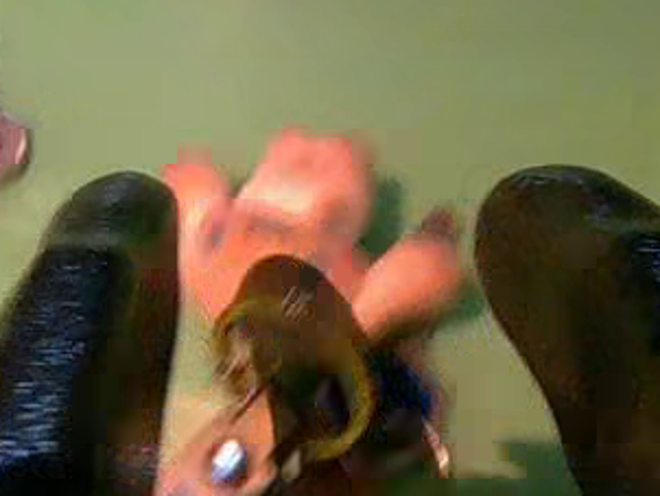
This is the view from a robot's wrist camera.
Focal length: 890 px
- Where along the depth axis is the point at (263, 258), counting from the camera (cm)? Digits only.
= 13
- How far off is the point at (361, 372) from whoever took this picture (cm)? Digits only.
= 12
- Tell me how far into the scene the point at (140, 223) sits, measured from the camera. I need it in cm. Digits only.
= 9
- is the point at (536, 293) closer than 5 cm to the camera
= No
